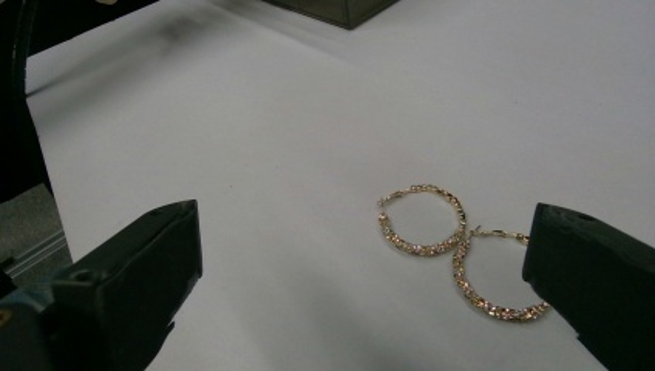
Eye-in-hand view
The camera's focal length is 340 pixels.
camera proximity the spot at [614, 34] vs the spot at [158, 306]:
spot at [158, 306]
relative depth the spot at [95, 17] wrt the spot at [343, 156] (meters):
0.286
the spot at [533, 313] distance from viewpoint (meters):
0.134
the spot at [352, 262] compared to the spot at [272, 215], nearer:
spot at [352, 262]
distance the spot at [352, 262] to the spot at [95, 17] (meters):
0.570
